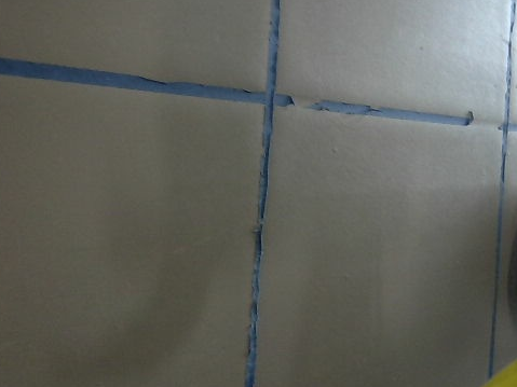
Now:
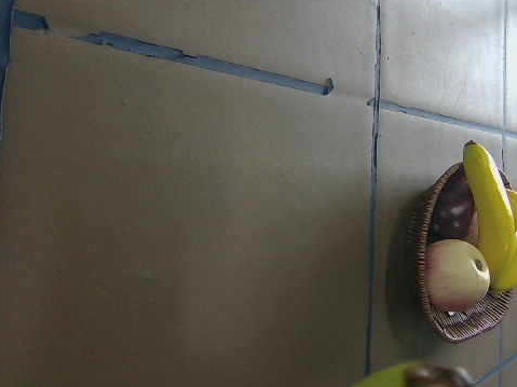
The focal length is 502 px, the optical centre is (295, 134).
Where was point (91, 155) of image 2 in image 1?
[316, 191]
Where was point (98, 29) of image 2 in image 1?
[320, 99]
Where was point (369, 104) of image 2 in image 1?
[500, 128]
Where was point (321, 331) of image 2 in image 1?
[458, 318]
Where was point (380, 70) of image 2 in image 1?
[509, 98]
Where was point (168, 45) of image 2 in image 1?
[361, 103]
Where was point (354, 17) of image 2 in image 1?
[490, 56]
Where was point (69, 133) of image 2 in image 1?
[304, 176]
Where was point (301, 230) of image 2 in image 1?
[446, 238]
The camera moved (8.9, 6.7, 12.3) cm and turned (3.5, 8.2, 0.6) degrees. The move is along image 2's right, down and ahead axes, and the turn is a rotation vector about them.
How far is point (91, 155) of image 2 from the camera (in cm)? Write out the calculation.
Match in image 1: (316, 191)
Lens distortion: small
Corrected for the turn = (316, 191) rotated by (-3.5, -8.2, -0.6) degrees = (245, 223)
Shift in x = 245 − 91 = 154 px
Pixels from centre = 245 − 295 = -50 px
Depth = (focal length × move right − pixels from centre × move ahead) ÷ shift = (502 × 8.9 − (-50) × 12.3) ÷ 154 = (4467.8 − (-615)) ÷ 154 = 5082.8 ÷ 154 = 33.0 cm
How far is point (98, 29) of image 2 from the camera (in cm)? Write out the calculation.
Match in image 1: (320, 99)
Lens distortion: small
Corrected for the turn = (320, 99) rotated by (-3.5, -8.2, -0.6) degrees = (248, 130)
Shift in x = 248 − 98 = 150 px
Pixels from centre = 248 − 295 = -47 px
Depth = (focal length × move right − pixels from centre × move ahead) ÷ shift = (502 × 8.9 − (-47) × 12.3) ÷ 150 = (4467.8 − (-578.1)) ÷ 150 = 5045.9 ÷ 150 = 33.6 cm
